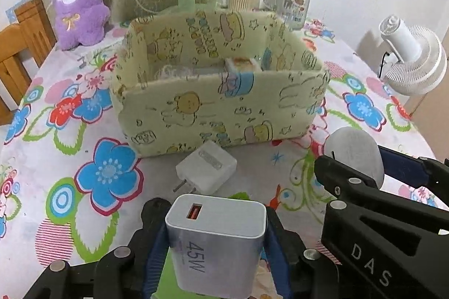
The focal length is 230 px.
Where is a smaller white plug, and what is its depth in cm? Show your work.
Position in the image: (206, 167)
Edges: (186, 157), (218, 188)
Size in pixels = sqrt((218 - 186)^2 + (188 - 157)^2) = 45 px
Actual size: about 4.3 cm
Depth = focal length * actual size / size in pixels = 230 * 4.3 / 45 = 22.0 cm
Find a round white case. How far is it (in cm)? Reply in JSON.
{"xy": [352, 152], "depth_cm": 12.9}
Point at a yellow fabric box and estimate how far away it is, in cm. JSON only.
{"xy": [212, 108], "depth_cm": 19.0}
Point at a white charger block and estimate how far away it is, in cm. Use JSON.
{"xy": [216, 243], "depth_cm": 9.5}
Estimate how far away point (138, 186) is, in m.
0.23
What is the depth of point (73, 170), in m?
0.23
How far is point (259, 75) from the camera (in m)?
0.17
